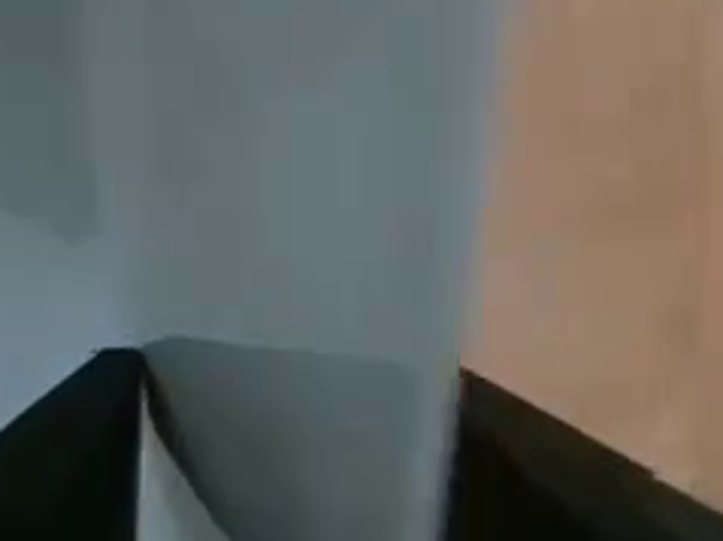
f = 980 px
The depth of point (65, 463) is 7.1 cm.
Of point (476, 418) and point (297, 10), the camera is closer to point (476, 418).
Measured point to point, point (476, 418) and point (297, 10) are 5.2 cm apart.
